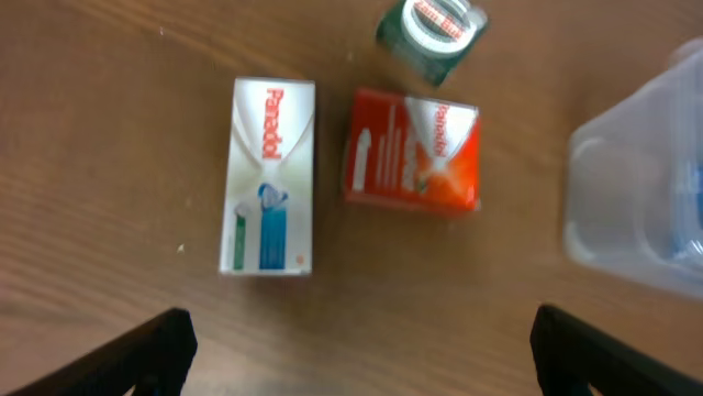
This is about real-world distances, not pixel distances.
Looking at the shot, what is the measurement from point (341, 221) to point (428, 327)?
91 millimetres

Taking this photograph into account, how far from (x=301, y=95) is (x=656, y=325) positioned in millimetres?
308

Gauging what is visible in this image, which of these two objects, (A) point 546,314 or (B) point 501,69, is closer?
(A) point 546,314

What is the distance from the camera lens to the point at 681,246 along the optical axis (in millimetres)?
178

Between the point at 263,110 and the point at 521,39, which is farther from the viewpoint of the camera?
the point at 521,39

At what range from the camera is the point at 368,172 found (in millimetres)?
221

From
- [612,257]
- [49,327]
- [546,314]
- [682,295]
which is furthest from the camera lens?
[682,295]

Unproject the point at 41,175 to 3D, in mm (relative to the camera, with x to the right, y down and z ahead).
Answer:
(-191, -15, 215)

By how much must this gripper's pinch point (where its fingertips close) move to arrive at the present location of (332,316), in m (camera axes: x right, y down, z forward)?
(-0.013, 0.040, 0.131)

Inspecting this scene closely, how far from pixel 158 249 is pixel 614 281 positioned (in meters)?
0.323

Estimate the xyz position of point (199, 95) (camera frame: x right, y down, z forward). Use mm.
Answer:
(-107, -72, 244)

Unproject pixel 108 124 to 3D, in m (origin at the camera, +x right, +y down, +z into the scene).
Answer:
(-0.160, -0.048, 0.229)

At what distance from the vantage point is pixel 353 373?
8.69 inches

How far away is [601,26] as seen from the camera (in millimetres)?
324

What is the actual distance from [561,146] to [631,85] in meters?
0.103

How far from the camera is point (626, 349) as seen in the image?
6.8 centimetres

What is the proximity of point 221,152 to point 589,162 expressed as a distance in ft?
0.854

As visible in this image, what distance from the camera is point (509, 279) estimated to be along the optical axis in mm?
253

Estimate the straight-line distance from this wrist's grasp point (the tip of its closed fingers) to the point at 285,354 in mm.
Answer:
142

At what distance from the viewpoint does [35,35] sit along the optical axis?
0.766 feet

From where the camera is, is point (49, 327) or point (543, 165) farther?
point (543, 165)

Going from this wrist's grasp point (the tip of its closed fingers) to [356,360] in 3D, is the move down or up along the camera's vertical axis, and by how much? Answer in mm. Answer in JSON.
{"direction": "down", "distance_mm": 67}

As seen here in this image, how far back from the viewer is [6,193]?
0.209 metres

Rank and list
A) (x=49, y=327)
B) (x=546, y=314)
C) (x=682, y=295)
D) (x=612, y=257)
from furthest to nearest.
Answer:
1. (x=682, y=295)
2. (x=612, y=257)
3. (x=49, y=327)
4. (x=546, y=314)

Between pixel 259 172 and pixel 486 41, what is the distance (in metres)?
0.221

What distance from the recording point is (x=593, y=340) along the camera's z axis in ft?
0.236

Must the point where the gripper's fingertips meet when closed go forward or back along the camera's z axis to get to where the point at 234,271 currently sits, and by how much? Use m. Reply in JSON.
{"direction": "forward", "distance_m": 0.102}
